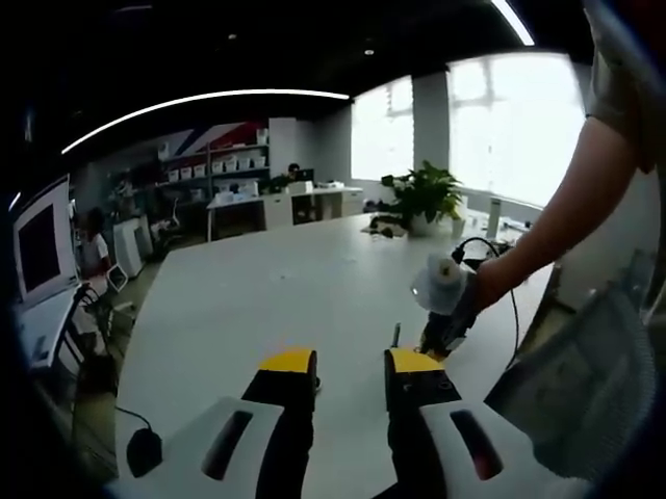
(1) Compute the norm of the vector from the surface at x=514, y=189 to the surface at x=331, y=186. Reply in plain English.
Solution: That's roughly 275.5 centimetres.
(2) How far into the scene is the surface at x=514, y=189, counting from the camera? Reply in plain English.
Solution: It's about 176.4 centimetres away.
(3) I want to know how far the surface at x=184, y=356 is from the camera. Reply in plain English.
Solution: 31.2 centimetres, roughly.
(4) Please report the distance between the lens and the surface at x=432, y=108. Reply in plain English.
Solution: Approximately 221.4 centimetres.
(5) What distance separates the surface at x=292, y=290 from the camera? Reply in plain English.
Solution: Maybe 56.7 centimetres.
